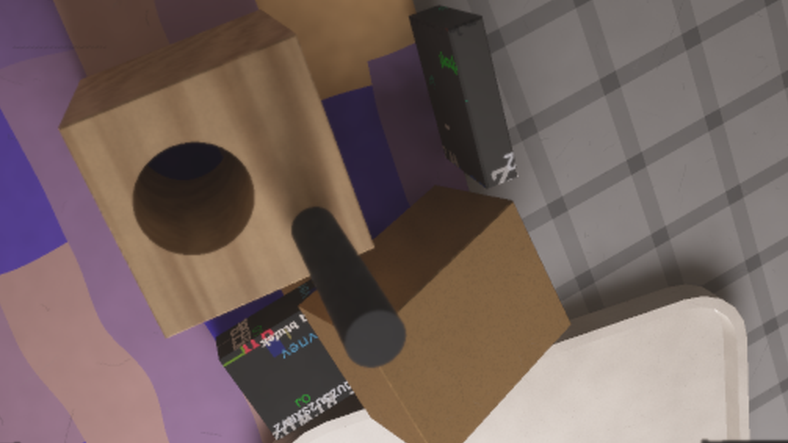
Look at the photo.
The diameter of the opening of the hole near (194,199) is 3.3cm.
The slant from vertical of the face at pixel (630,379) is 90°.
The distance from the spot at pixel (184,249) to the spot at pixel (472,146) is 10.3cm.
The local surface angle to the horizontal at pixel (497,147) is 0°.
